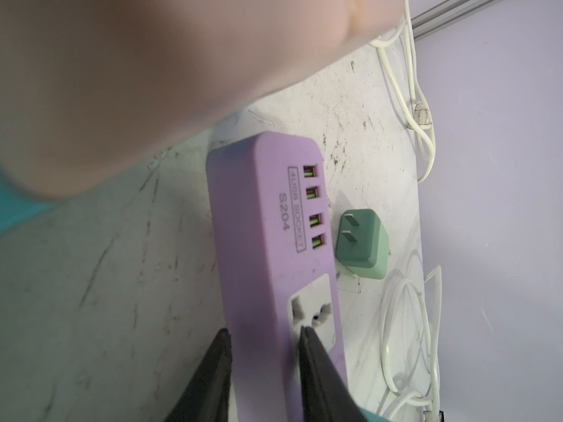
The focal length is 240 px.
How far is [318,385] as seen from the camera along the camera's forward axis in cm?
6.7

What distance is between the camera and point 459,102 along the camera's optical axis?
0.48m

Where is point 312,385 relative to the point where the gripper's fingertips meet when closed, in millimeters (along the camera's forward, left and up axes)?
(-25, -16, 3)

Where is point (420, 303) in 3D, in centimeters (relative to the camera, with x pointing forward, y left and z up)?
(38.3, -21.3, -13.4)

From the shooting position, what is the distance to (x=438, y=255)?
1.613 feet

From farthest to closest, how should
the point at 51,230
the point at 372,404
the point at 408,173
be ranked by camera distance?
the point at 408,173
the point at 372,404
the point at 51,230

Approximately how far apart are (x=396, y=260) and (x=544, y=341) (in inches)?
12.36

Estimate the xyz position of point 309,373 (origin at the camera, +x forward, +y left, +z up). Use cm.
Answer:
(7.3, -0.8, -4.6)

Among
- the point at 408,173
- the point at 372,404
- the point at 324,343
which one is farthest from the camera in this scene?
the point at 408,173

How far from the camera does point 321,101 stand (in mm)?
189

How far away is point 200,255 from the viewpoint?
0.10m

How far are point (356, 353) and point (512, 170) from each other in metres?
0.44

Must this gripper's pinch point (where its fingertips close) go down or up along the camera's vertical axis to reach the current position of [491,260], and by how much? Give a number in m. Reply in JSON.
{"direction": "down", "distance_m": 0.031}

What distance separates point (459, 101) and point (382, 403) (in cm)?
50.8

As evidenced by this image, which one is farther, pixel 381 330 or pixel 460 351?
pixel 460 351

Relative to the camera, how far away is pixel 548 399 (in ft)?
1.34

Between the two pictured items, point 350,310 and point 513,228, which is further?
point 513,228

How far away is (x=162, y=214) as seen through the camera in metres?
0.09

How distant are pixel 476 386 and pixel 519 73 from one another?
0.52 m

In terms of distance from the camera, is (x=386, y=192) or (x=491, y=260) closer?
(x=386, y=192)

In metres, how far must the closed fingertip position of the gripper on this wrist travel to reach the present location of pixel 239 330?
0.01

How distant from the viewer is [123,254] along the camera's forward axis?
76mm

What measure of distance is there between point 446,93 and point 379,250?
0.47 metres

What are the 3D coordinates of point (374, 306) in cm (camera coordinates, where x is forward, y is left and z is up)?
(25.2, -9.5, -9.2)

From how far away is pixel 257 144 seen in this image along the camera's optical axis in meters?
0.09

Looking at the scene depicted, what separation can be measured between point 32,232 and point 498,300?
0.60 metres

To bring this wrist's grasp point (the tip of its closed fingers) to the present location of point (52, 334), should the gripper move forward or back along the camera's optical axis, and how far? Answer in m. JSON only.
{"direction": "back", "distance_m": 0.033}
